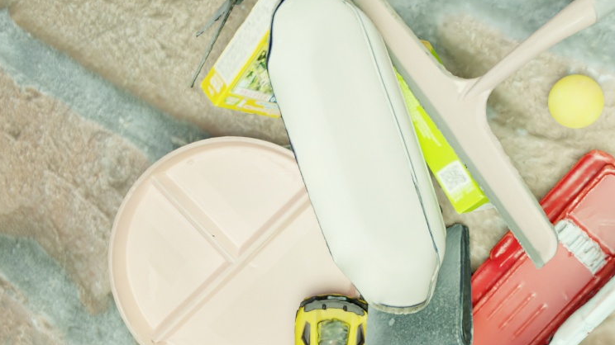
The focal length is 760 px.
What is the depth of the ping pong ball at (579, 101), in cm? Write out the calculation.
Endpoints: (547, 101), (604, 101)
Real size ≈ 4.3 cm
Apparent size = 604 - 547 = 57 px
Depth = focal length × real size / apparent size = 760 × 4.3 / 57 = 57.3 cm
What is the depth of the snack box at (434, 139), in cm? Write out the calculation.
Endpoints: (397, 74), (486, 209)
Real size ≈ 12.8 cm
Apparent size = √((486 - 397)² + (209 - 74)²) = 162 px
Depth = focal length × real size / apparent size = 760 × 12.8 / 162 = 60.0 cm
